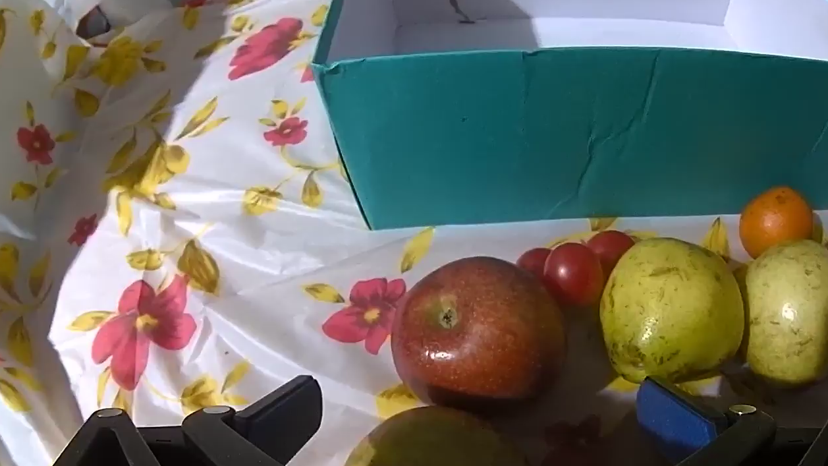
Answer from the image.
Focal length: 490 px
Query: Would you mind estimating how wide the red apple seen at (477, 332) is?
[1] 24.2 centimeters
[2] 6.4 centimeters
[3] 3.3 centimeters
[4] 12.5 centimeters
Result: 2
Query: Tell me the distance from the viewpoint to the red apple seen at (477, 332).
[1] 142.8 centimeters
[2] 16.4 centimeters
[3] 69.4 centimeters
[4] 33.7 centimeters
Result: 2
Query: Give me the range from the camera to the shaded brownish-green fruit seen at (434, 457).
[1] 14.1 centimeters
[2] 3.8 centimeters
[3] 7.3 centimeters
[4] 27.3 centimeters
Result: 1
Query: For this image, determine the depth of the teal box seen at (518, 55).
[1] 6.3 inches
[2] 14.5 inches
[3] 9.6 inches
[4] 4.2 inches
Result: 1
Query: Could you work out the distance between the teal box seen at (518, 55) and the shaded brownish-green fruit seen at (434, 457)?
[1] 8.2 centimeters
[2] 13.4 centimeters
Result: 2
